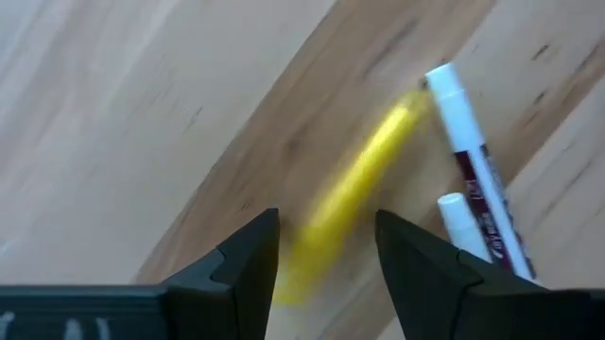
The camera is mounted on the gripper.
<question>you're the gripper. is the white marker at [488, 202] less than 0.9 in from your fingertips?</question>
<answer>no</answer>
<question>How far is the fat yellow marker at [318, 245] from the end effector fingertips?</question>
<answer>Estimated at 0.009 m.</answer>
